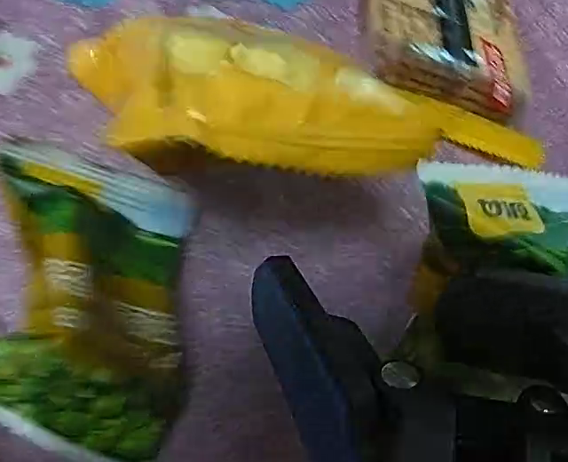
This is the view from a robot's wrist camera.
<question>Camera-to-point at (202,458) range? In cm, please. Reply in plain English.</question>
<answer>Maybe 11.9 cm.</answer>
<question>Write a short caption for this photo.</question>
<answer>Gripper above snack packets on purple cloth</answer>
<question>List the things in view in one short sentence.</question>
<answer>A yellow packet, two green and yellow packets, a clear-wrapped brown packet and a dark gripper are seen over a purple cloth.</answer>
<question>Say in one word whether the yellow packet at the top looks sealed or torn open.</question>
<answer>Sealed</answer>
